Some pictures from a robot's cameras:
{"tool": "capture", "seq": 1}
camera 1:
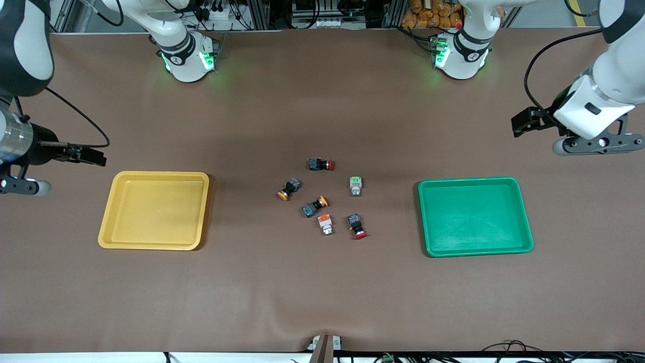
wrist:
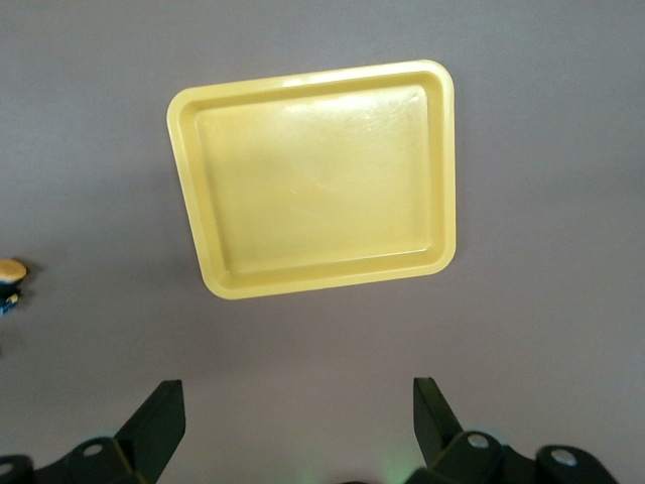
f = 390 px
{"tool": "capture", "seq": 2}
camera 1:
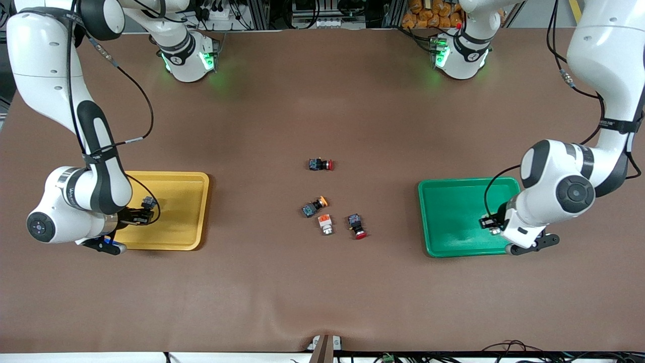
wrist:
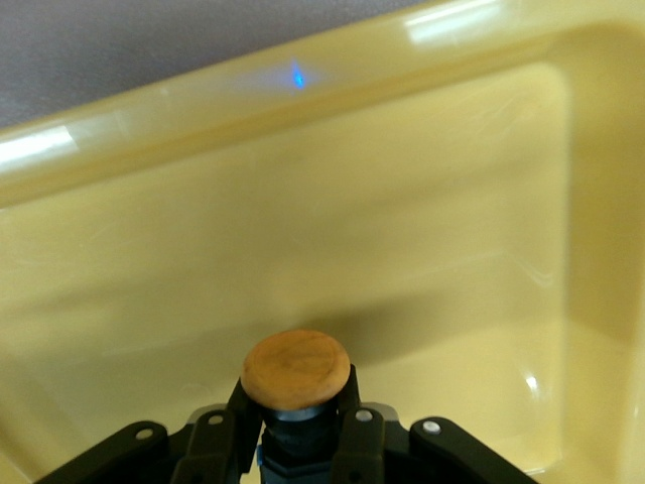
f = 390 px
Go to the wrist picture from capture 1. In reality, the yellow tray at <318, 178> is 335 mm wide.
